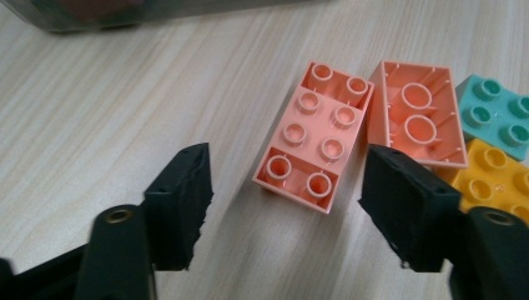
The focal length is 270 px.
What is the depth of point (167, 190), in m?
0.066
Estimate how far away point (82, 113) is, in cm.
13.5
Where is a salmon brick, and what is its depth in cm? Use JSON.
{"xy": [312, 141], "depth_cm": 11.4}
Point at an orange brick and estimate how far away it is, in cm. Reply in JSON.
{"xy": [493, 179], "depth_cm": 10.8}
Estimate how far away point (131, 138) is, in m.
0.131
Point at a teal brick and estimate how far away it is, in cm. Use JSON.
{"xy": [495, 113], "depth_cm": 12.0}
